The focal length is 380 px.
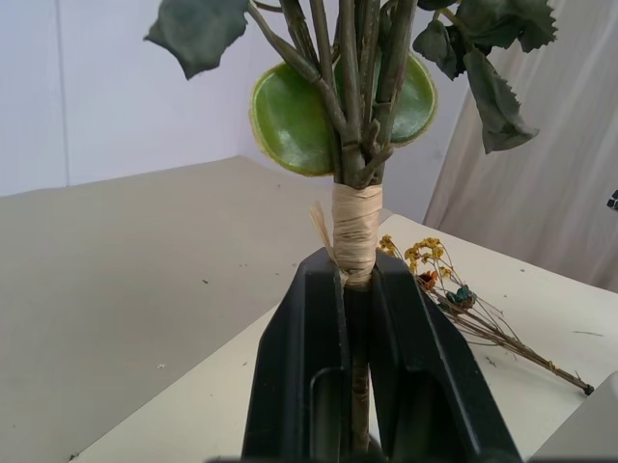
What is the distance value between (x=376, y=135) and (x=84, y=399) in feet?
0.920

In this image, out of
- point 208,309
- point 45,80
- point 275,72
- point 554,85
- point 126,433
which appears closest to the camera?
point 275,72

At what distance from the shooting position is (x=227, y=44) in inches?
3.39

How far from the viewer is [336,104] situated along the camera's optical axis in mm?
82

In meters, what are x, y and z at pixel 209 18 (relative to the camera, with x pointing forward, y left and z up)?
(0.081, 0.022, 0.046)

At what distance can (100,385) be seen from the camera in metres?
0.272

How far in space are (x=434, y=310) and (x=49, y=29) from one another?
626mm

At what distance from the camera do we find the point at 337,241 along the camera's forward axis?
8.5 centimetres

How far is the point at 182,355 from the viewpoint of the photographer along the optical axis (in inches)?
12.41

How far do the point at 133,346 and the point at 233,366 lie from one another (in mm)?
83

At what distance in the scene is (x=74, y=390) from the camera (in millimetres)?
264

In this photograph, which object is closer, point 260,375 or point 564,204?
point 260,375

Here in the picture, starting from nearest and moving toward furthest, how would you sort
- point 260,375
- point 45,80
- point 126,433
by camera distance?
point 260,375, point 126,433, point 45,80

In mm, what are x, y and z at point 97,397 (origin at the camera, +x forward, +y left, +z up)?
(261, 148, -114)

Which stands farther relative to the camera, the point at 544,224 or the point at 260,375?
the point at 544,224

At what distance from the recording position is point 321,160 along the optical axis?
86 mm

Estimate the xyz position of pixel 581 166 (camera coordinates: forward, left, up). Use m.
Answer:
(1.011, -0.729, 0.182)

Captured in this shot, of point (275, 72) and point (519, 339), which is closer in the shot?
point (275, 72)

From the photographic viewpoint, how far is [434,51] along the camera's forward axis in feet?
0.356

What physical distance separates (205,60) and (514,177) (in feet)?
3.874

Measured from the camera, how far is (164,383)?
28.5cm

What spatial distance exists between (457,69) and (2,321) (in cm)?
37.5
